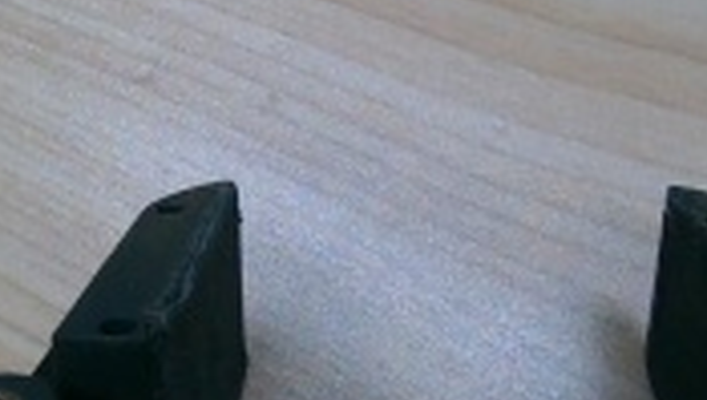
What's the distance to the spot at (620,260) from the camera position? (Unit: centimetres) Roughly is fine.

Somewhere near 11 centimetres.

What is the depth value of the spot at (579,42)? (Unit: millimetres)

I'd say 133 millimetres.

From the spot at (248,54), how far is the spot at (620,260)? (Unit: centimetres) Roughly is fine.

About 6 centimetres apart.

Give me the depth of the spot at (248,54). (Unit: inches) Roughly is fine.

Roughly 5 inches from the viewpoint.

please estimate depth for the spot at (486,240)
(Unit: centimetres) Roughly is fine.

Somewhere near 12 centimetres.

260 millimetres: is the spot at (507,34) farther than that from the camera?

no

